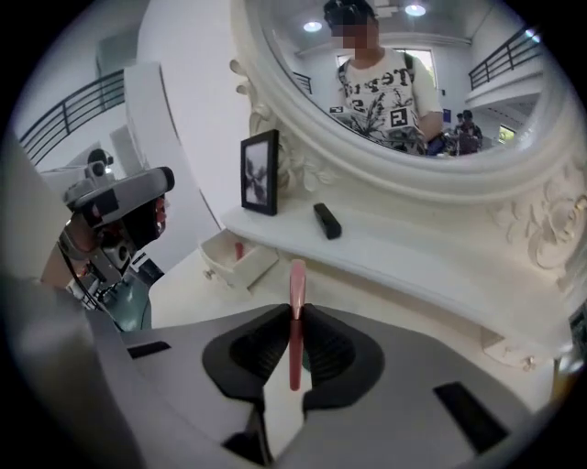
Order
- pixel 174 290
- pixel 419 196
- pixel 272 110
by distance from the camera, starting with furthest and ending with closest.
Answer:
pixel 174 290, pixel 272 110, pixel 419 196

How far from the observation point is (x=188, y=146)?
2.156ft

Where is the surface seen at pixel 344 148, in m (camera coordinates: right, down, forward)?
(0.069, -0.124, 0.172)

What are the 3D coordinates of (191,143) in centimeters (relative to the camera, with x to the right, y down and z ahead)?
(-61.5, -54.5, 61.0)

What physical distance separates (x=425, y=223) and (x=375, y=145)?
0.447 feet

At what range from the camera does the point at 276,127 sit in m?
0.221

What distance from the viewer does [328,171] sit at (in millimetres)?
222

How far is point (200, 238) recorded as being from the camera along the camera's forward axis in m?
1.051

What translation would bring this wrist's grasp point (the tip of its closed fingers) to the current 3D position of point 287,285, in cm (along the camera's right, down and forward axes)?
(-0.8, 3.9, 14.2)

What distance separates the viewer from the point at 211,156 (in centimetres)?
54.7

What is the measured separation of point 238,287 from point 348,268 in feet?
0.592

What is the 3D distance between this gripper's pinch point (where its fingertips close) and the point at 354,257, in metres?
0.095

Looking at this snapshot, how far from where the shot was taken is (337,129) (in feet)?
0.537

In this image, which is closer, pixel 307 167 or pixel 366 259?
pixel 366 259

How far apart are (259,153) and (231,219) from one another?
6.10 inches

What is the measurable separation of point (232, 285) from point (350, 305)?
199 millimetres

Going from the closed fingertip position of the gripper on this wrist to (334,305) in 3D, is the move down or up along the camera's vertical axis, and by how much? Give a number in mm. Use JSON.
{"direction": "down", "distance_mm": 58}

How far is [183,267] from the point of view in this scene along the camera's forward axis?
34.3cm

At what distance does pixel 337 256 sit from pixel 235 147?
486 millimetres

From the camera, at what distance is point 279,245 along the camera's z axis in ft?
0.676

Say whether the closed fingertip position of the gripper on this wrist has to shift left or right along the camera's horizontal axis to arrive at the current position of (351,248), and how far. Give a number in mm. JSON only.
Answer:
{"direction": "right", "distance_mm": 78}

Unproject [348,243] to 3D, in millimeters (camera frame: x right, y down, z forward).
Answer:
(70, 10, 177)

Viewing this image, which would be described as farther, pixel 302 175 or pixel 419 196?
pixel 302 175

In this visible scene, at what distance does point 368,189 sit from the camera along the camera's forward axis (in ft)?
0.646

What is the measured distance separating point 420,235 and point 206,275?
37.2 centimetres

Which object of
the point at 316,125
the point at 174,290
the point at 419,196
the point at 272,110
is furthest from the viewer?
the point at 174,290

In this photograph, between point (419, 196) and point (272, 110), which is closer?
point (419, 196)
